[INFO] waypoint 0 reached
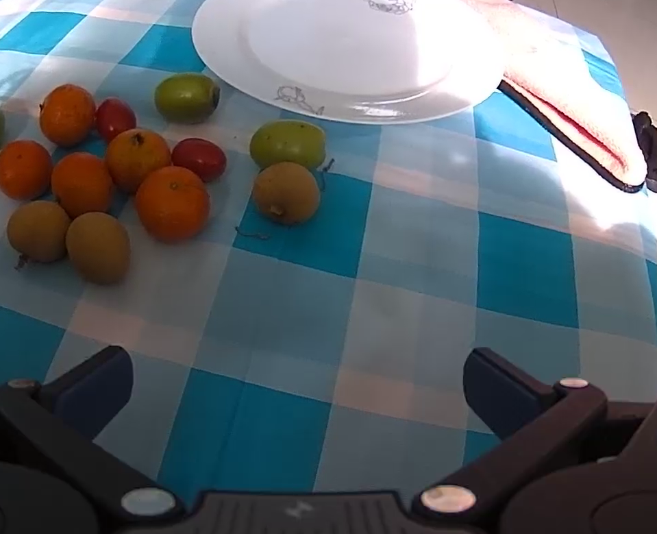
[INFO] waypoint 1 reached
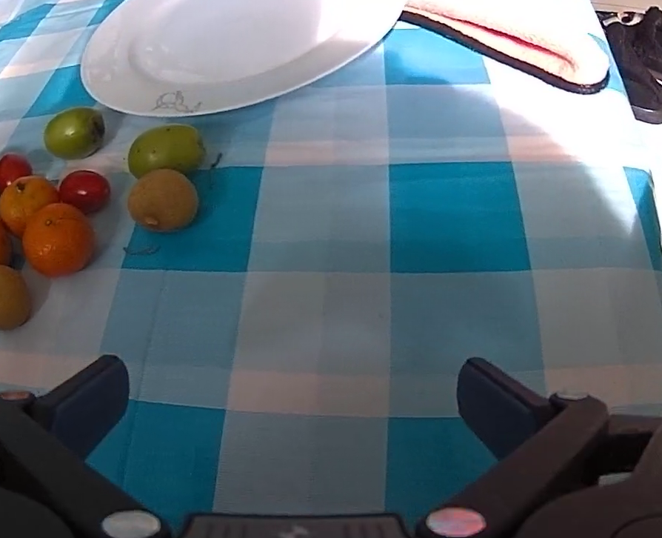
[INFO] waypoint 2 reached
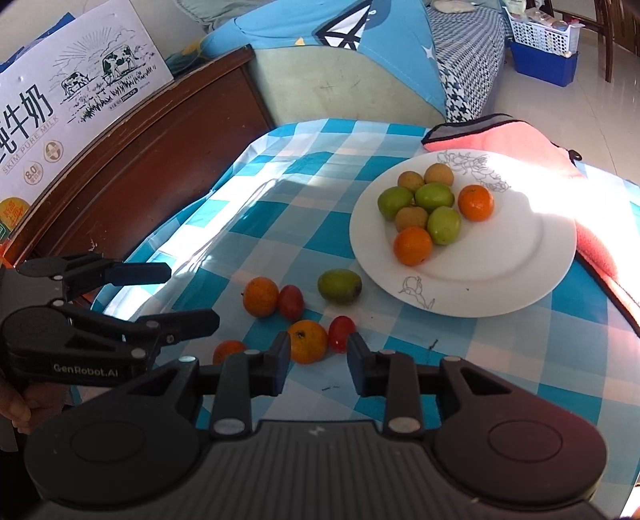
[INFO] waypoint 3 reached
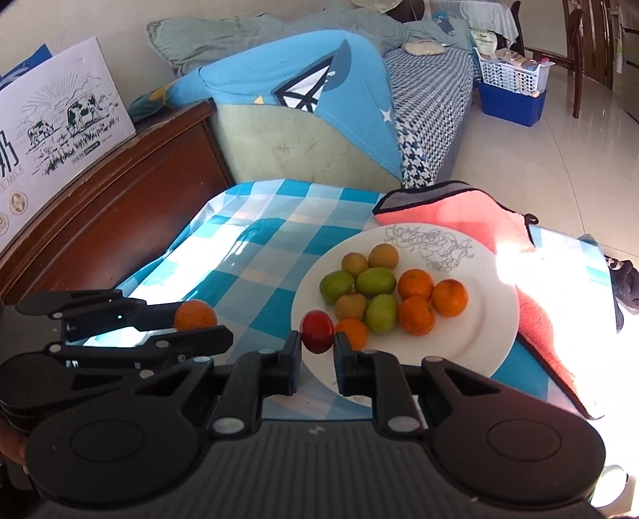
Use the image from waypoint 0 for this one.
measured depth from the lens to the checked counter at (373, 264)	23.0 cm
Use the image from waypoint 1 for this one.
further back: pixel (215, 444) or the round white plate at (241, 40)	The round white plate at (241, 40)
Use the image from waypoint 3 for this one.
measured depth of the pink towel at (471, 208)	29.4 cm
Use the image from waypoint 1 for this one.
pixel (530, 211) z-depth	22.4 cm
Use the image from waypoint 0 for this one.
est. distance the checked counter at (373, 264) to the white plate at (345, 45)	16.5 cm
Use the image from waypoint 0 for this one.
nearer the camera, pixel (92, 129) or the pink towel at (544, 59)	Pixel (92, 129)
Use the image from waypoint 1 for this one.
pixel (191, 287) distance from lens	21.9 cm
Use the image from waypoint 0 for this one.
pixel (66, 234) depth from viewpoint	19.8 cm
